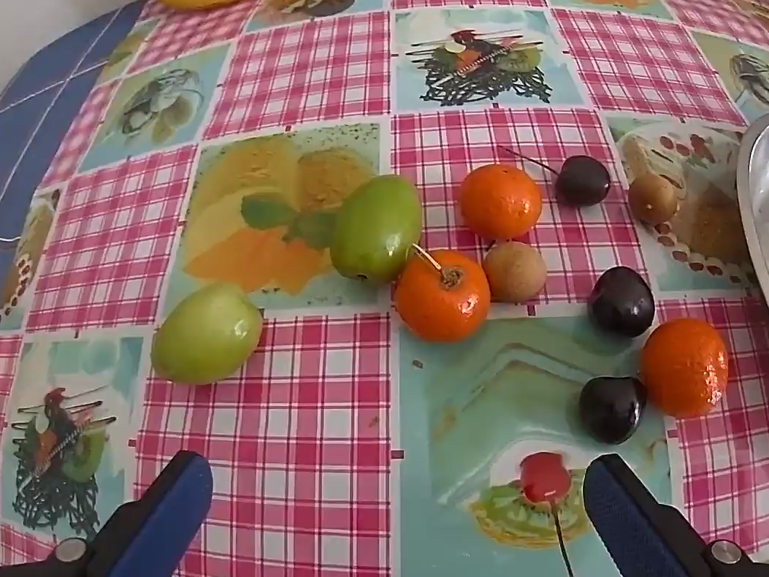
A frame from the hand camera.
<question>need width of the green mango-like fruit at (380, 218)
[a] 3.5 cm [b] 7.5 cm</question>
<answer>a</answer>
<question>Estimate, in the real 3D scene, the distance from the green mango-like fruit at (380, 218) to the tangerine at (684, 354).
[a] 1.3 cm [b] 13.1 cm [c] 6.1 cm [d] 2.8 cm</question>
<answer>b</answer>
